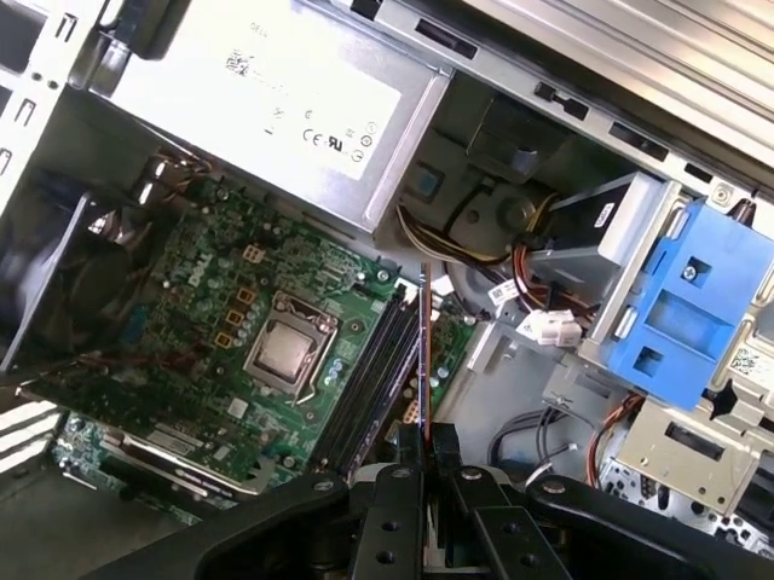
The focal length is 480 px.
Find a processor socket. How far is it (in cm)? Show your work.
Pixel: (294, 338)
Opposite edges: (275, 388), (311, 306)
Apparent size = √((311 − 275)² + (388 − 306)²) = 90 px
True size ≈ 6.6 cm
Depth = focal length × true size ÷ apparent size = 480 × 6.6 ÷ 90 = 35.2 cm
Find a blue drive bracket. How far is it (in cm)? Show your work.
Pixel: (703, 277)
Opposite edges: (643, 389), (731, 219)
Apparent size = √((731 − 643)² + (389 − 219)²) = 191 px
True size ≈ 8.1 cm
Depth = focal length × true size ÷ apparent size = 480 × 8.1 ÷ 191 = 20.4 cm
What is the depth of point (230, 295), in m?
0.353
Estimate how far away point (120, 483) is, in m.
0.357
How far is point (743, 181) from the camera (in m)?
0.201
